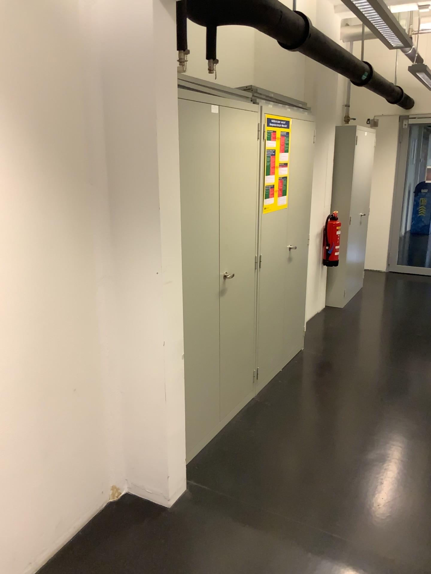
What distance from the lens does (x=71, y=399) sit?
2020 mm

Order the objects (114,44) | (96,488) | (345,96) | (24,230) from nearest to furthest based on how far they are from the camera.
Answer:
(24,230) < (114,44) < (96,488) < (345,96)

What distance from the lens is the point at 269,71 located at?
3.76m

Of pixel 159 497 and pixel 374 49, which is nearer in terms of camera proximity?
pixel 159 497

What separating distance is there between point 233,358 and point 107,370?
98cm

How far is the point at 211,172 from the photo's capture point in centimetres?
246

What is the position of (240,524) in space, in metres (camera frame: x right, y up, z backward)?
(0.11, -1.09, -2.14)

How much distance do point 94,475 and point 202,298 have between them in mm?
1007

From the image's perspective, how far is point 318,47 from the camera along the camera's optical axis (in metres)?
2.77

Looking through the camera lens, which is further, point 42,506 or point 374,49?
point 374,49

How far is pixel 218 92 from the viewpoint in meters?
2.49

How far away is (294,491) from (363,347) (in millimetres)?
2020

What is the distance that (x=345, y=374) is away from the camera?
3.60m

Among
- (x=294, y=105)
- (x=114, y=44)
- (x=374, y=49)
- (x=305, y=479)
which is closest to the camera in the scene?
(x=114, y=44)

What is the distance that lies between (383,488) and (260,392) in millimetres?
1138

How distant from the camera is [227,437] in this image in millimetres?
2814

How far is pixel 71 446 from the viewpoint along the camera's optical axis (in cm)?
205

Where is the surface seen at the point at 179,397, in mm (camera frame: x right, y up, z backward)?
(-161, -536, -2197)

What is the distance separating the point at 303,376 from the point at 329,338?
2.81 feet

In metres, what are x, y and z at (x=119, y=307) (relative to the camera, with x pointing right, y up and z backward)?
(-0.43, -0.12, -2.14)

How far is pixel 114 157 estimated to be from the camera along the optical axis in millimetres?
1958

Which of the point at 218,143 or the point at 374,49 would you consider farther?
the point at 374,49

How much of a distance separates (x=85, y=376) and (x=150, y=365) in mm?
287
